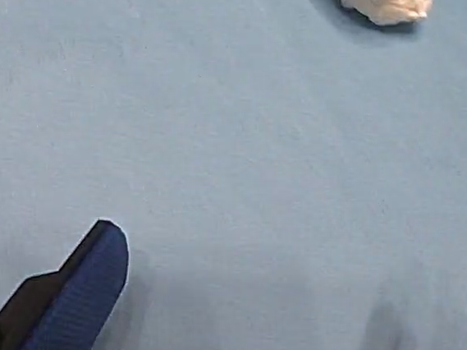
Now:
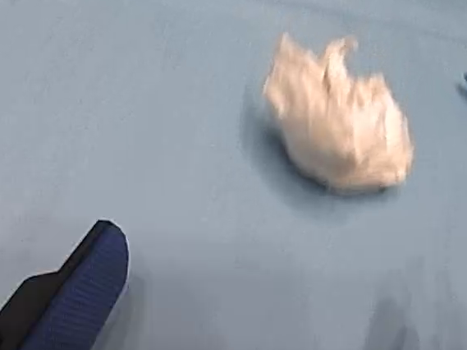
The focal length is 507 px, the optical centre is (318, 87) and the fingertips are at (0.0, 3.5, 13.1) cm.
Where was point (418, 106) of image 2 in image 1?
out of view
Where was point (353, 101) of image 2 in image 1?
out of view
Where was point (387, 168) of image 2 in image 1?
[412, 8]
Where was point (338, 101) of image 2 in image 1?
out of view
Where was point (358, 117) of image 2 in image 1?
out of view
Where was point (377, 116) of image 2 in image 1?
out of view
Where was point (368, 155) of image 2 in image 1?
out of view
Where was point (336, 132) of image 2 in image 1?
out of view
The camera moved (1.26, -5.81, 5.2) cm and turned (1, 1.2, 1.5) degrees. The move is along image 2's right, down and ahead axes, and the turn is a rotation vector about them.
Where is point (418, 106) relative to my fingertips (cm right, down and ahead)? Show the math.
Match in image 1: out of view, so can't triangulate
Estimated depth ≈ 20.6 cm
Right of the camera = (x - centre x) · depth / focal length = (418 - 318) · 20.6 / 507 = 4.1 cm
Down from the camera = (y - centre y) · depth / focal length = (106 - 87) · 20.6 / 507 = 0.8 cm
From the fingertips = (right, down, depth) - fingertips = (4.1, 0.8, 20.6) - (0.0, 3.5, 13.1) = (4.1, -2.7, 7.5) cm
Between the fingers? no
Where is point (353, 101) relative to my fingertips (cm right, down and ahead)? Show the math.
Match in image 1: out of view, so can't triangulate
Estimated depth ≈ 15.4 cm
Right of the camera = (x - centre x) · depth / focal length = (353 - 318) · 15.4 / 507 = 1.1 cm
Down from the camera = (y - centre y) · depth / focal length = (101 - 87) · 15.4 / 507 = 0.4 cm
From the fingertips = (right, down, depth) - fingertips = (1.1, 0.4, 15.4) - (0.0, 3.5, 13.1) = (1.1, -3.1, 2.3) cm
Between the fingers? no
